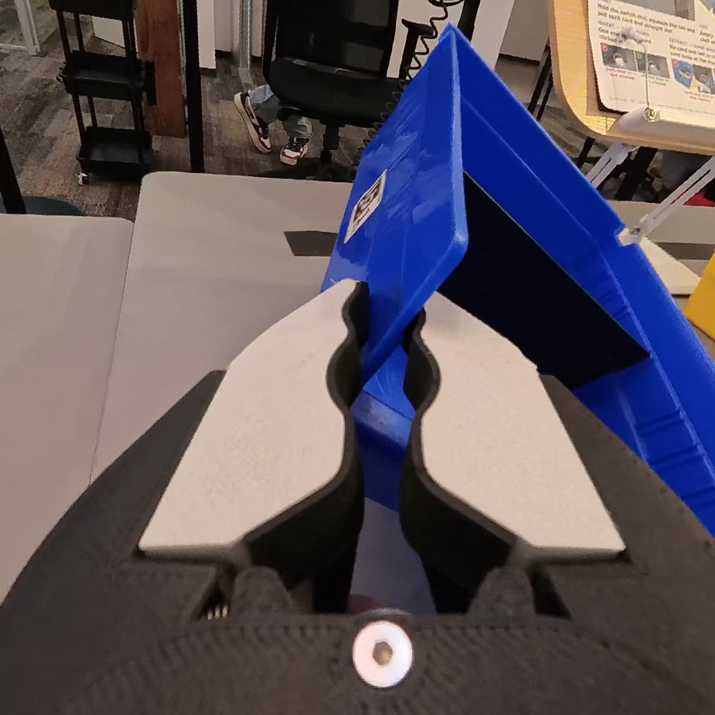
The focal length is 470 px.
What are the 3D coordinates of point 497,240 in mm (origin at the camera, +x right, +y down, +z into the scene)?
(75, -62, 241)

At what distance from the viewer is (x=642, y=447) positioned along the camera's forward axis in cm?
24.7

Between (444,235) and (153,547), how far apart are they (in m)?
0.087

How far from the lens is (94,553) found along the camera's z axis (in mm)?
66

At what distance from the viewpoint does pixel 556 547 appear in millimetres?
63

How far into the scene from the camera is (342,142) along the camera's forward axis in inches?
114.23

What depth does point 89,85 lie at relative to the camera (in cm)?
171.9

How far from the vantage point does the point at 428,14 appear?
3702mm

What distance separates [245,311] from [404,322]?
0.966ft

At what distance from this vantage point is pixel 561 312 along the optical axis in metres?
0.267

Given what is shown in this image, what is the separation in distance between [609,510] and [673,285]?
59.1 cm

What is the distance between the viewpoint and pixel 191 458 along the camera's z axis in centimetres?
7.8

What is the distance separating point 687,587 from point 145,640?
65 millimetres

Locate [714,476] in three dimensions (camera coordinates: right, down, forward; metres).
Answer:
(0.168, 0.055, 0.215)

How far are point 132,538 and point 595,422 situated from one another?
0.243 feet

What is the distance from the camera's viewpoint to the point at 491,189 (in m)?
0.352

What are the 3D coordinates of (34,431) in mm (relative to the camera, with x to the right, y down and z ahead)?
(-222, 50, 346)

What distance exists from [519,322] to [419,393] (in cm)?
19.8
